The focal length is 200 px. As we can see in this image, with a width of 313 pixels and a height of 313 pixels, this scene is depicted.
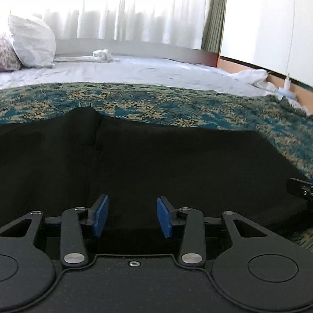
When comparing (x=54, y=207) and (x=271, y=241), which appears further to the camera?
(x=54, y=207)

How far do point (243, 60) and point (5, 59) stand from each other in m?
1.64

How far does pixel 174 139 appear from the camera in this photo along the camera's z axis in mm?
296

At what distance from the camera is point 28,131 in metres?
0.24

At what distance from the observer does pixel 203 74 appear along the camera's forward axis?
3.517 feet

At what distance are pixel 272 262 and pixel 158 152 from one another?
22.1 centimetres

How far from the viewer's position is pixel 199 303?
0.141 ft

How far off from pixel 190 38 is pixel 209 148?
5.770 ft

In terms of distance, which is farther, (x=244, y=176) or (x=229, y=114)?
(x=229, y=114)

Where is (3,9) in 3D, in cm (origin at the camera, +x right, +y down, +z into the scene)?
(-122.0, -122.3, 92.4)

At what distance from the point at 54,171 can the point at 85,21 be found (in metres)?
1.63

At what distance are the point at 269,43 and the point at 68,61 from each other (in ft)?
4.51

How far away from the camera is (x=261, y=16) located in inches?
41.97

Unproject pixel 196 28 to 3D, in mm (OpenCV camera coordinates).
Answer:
(413, -1211, 1603)

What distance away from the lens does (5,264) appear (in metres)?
0.04

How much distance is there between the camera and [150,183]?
218 millimetres

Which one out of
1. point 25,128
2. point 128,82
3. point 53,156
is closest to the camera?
point 53,156

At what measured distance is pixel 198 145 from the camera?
300mm

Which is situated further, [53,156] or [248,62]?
[248,62]

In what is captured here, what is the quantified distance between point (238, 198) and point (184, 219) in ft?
0.48

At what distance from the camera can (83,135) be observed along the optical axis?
260 mm

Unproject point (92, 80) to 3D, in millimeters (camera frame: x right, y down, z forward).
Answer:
(-218, -266, 638)

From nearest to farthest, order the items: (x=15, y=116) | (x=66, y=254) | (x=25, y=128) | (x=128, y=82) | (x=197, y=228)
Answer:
(x=66, y=254), (x=197, y=228), (x=25, y=128), (x=15, y=116), (x=128, y=82)
